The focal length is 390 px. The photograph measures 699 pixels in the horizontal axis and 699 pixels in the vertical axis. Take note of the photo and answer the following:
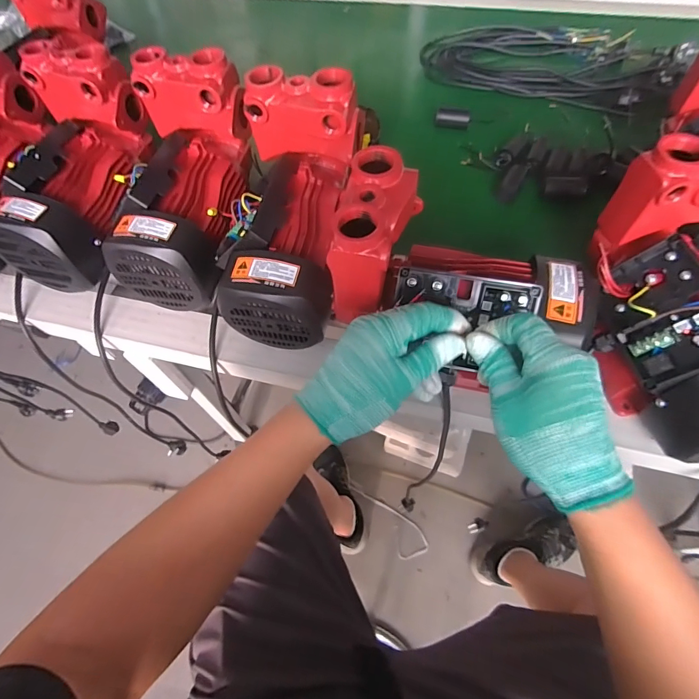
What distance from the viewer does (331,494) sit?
76.1cm

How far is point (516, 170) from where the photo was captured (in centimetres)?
58.6

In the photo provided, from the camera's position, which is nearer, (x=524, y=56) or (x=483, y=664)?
(x=483, y=664)

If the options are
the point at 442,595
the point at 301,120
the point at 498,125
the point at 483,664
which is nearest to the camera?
the point at 301,120

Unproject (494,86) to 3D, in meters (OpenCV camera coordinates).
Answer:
(0.273, -0.496, 0.742)

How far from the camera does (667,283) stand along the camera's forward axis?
36.9cm

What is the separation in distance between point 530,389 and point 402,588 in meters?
0.91

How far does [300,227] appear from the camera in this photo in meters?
0.43

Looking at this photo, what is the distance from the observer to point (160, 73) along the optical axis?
44.2 centimetres

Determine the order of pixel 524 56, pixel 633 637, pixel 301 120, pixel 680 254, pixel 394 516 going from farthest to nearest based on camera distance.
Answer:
pixel 394 516 > pixel 524 56 > pixel 301 120 > pixel 680 254 > pixel 633 637

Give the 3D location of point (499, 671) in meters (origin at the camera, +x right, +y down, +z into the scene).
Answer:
(0.188, 0.402, 0.492)

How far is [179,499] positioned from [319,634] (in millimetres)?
307

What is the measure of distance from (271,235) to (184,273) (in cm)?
11.6

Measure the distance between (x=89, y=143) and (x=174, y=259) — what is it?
0.763ft

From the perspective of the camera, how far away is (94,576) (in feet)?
0.91

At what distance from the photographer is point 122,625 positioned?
0.864ft

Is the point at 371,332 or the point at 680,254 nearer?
the point at 371,332

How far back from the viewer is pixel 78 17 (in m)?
0.62

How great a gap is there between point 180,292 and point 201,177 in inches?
5.67

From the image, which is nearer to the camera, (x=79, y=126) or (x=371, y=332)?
(x=371, y=332)

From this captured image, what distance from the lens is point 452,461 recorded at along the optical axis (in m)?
1.08

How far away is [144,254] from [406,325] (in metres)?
0.31

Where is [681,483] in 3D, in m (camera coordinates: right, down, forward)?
(0.857, 0.347, 1.019)
